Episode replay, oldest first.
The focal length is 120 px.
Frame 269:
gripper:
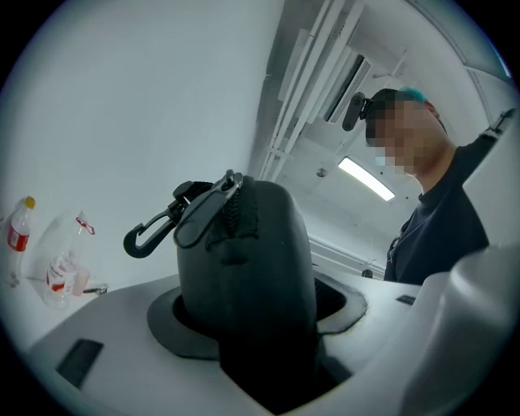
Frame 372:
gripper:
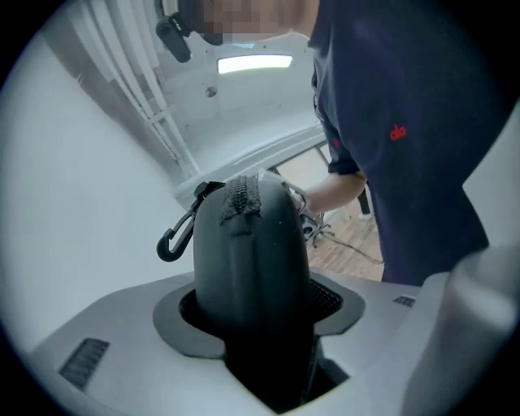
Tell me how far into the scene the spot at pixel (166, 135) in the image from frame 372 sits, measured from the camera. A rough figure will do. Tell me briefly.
1423 millimetres, roughly.
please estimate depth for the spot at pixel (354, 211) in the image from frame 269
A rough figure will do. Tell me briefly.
Roughly 2986 millimetres.
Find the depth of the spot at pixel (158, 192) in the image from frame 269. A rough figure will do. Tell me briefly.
533 millimetres, roughly.
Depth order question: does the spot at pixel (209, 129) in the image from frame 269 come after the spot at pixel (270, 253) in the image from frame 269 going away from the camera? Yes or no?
yes
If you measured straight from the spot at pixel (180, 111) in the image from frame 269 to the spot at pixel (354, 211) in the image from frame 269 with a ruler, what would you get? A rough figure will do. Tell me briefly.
About 4001 millimetres.
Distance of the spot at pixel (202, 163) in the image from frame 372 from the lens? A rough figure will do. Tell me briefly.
Approximately 2196 millimetres.
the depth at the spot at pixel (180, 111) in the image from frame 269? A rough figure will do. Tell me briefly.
Around 411 millimetres.
